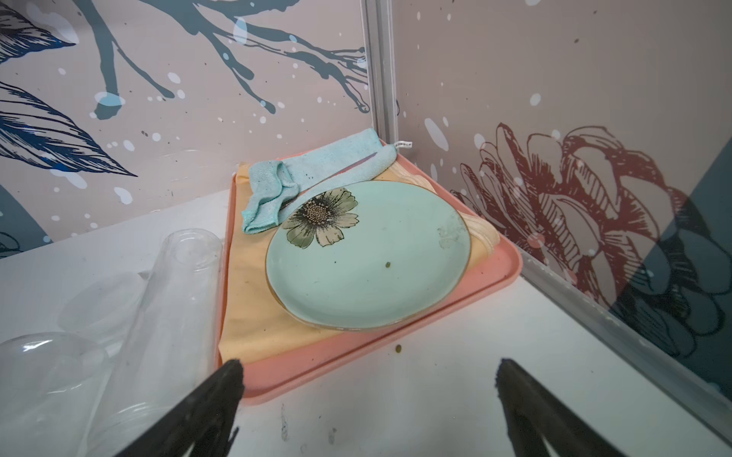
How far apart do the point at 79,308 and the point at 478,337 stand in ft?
1.282

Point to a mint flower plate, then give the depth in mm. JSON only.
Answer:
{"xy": [367, 257], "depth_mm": 257}

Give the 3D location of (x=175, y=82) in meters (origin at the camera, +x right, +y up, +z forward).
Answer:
(-0.284, 0.198, 0.379)

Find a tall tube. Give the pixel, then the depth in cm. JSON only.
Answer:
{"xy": [170, 316], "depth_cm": 24.6}

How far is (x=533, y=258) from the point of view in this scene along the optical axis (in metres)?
0.307

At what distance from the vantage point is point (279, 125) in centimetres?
46.2

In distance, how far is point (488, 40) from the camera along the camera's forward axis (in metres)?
0.273

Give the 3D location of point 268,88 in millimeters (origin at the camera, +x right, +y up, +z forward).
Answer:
(-166, 214, 429)

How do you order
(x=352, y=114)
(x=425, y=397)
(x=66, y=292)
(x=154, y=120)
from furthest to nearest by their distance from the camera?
(x=352, y=114), (x=154, y=120), (x=66, y=292), (x=425, y=397)

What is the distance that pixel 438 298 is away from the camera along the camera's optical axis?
0.194 meters

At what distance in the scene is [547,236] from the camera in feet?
0.943

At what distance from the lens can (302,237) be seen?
0.941 feet

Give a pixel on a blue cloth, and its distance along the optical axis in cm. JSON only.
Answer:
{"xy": [313, 173], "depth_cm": 40.7}

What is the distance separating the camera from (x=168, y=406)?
7.25 inches

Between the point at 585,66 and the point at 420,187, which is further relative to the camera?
the point at 420,187

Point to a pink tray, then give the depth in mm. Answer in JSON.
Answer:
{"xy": [336, 357], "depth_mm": 195}

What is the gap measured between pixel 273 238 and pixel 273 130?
0.877 feet

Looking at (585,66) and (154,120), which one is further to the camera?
(154,120)

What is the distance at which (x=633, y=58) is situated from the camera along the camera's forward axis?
0.588ft

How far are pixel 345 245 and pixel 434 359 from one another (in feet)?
0.434

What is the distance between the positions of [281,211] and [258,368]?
0.597 ft
